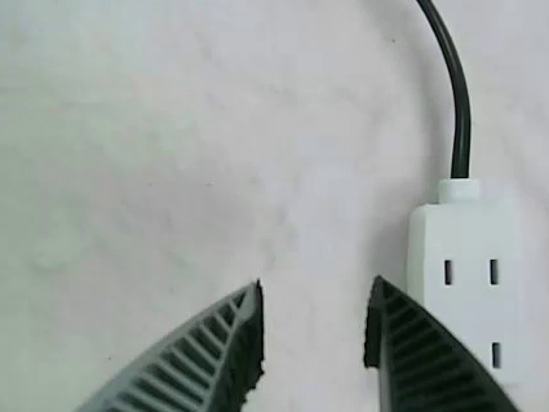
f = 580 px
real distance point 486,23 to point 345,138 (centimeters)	5.4
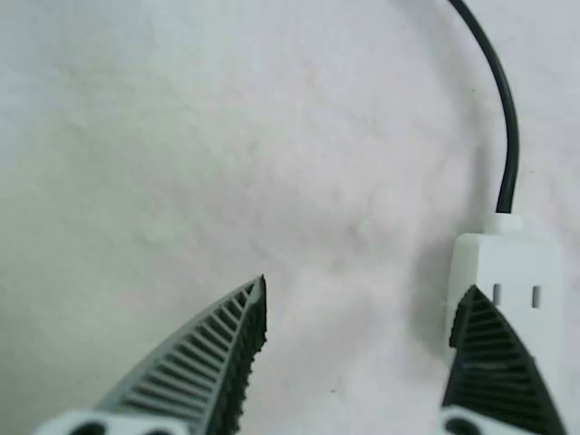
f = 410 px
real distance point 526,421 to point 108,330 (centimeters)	14.0
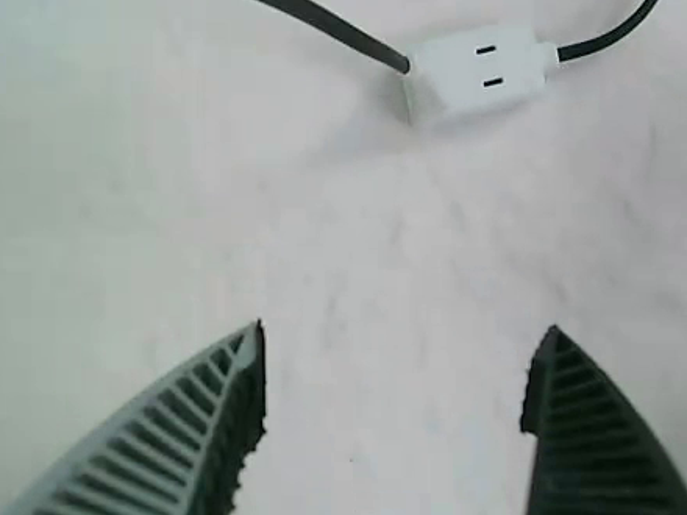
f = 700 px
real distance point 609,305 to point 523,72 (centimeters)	9.3
